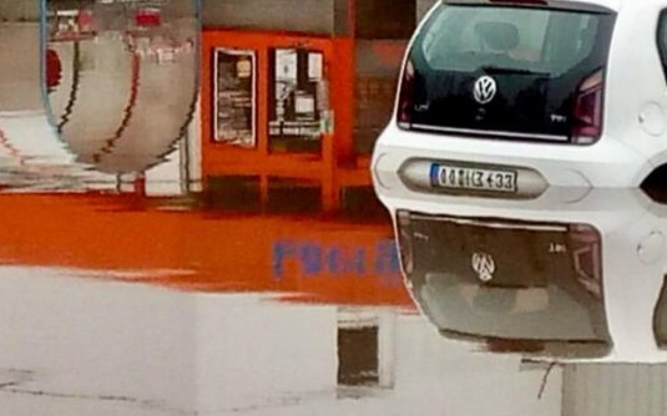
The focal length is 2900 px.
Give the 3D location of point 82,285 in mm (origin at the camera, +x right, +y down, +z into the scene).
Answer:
(-1145, 356, 13267)

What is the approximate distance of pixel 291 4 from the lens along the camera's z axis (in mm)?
32048

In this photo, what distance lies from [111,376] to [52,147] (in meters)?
7.79

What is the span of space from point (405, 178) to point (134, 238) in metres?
1.85

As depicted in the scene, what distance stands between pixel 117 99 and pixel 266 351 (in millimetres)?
10595

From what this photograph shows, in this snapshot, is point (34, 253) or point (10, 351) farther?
point (34, 253)

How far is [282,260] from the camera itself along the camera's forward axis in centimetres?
1408

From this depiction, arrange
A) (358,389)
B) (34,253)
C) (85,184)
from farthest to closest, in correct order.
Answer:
1. (85,184)
2. (34,253)
3. (358,389)

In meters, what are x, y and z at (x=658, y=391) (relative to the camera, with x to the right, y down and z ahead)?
(1.20, 0.68, 10.72)

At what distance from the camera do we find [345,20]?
1180 inches

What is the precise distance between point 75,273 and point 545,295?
2.32m

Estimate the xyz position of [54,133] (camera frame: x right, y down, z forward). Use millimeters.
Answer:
(-1881, -500, 19535)

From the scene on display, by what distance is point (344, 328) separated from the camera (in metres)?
12.2

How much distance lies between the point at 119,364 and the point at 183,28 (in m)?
17.6

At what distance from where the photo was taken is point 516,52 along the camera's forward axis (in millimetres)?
15402

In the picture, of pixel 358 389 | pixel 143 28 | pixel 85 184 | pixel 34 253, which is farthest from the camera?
pixel 143 28

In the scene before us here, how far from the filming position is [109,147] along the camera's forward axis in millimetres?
18961

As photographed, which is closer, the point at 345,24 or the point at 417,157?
the point at 417,157

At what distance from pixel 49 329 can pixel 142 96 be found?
10229 millimetres

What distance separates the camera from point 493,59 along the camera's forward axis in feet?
50.6

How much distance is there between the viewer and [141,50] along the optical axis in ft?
86.1

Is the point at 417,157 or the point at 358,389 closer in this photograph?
the point at 358,389

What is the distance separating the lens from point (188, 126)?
20224 mm
